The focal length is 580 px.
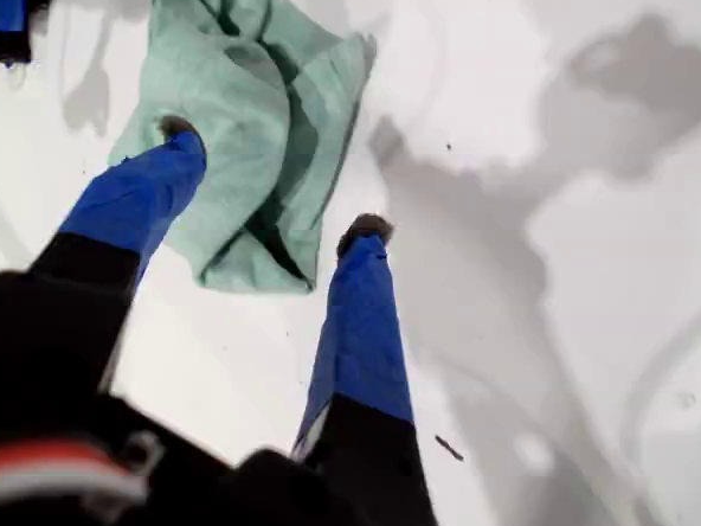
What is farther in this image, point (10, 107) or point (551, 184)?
point (10, 107)

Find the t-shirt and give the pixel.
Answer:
[250, 102]

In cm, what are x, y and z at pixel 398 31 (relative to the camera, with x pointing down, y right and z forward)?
(-11.0, 2.3, 27.8)

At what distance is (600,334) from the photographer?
24.2 cm

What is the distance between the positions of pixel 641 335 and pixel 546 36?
0.127 metres

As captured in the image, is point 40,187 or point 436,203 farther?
point 40,187

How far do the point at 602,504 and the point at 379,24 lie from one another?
23.7cm

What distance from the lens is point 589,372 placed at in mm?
244

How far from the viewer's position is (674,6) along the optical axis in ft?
0.711

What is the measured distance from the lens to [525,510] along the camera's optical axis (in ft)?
0.857

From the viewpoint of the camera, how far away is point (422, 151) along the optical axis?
0.278m

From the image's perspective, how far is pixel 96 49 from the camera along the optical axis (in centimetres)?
40.9

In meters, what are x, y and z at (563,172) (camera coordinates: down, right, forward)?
(-0.038, 0.088, 0.244)

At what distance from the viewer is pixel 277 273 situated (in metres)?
0.319

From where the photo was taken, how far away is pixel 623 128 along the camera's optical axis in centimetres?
23.0

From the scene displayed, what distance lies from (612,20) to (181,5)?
213 millimetres

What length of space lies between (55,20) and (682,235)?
0.440 meters
